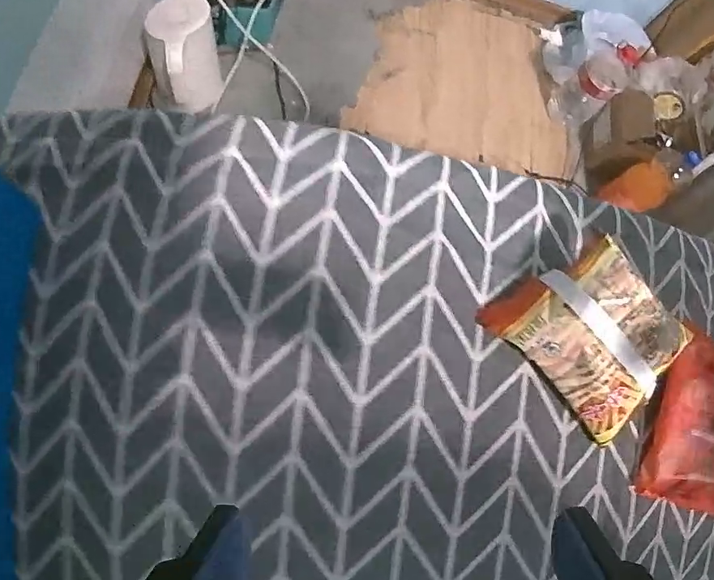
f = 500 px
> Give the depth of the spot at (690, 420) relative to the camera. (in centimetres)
Roughly 22.1 centimetres from the viewpoint.
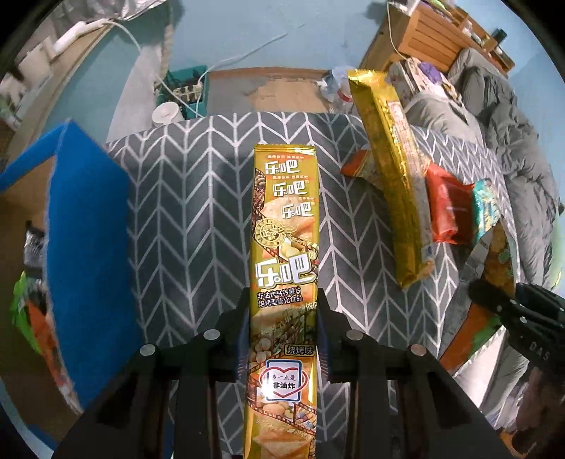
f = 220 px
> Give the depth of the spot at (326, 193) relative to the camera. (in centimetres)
Roughly 21.1 centimetres from the viewpoint.
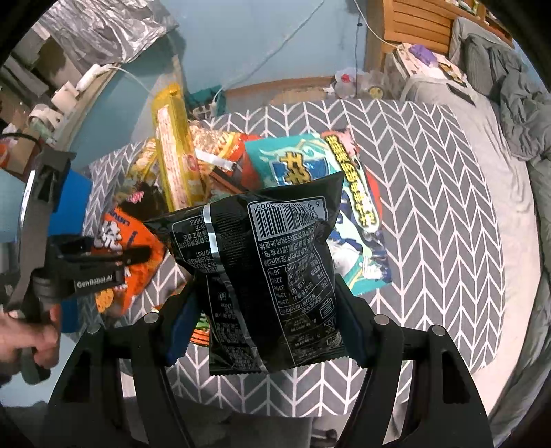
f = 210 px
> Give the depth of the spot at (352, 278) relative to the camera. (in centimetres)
Roughly 17.4 centimetres from the viewpoint.
